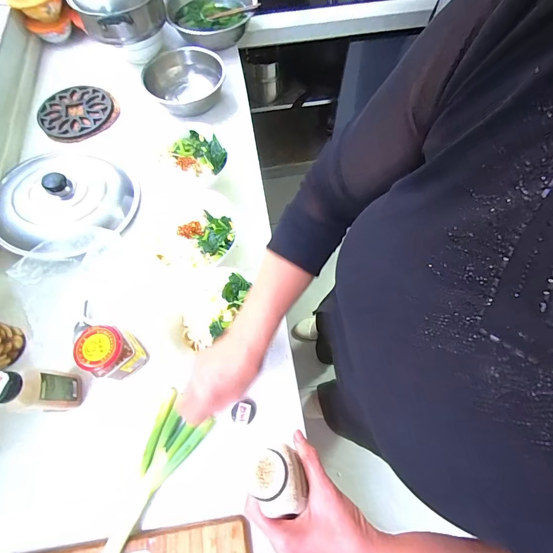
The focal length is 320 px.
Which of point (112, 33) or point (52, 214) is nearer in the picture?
point (52, 214)

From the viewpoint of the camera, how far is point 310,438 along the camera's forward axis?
1209mm

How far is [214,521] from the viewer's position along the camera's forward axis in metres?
0.48

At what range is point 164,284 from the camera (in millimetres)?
601

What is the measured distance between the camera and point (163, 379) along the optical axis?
562mm

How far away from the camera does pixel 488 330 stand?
0.578 ft

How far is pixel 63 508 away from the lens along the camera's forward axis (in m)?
0.65

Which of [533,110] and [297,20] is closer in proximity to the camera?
[533,110]

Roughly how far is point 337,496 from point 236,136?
0.86 m

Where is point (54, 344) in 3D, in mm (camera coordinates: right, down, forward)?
(-398, 122, 567)

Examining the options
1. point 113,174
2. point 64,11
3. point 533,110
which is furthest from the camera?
point 64,11

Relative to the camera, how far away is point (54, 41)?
3.052 feet

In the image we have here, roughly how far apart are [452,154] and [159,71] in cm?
87.9

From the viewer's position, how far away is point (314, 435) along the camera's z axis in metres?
1.22

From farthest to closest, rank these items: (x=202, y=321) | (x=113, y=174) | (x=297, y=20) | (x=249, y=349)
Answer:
(x=297, y=20) > (x=113, y=174) > (x=202, y=321) > (x=249, y=349)

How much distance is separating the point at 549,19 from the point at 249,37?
1.06 m

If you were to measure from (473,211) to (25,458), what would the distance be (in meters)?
1.17

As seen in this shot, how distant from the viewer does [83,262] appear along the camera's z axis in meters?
0.61

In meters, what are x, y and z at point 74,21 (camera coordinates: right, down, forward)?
(-0.570, -0.720, 0.894)

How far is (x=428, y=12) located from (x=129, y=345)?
1.30 metres

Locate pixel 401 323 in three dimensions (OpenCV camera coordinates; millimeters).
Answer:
(93, 35, 235)

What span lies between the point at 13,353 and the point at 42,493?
0.42 metres
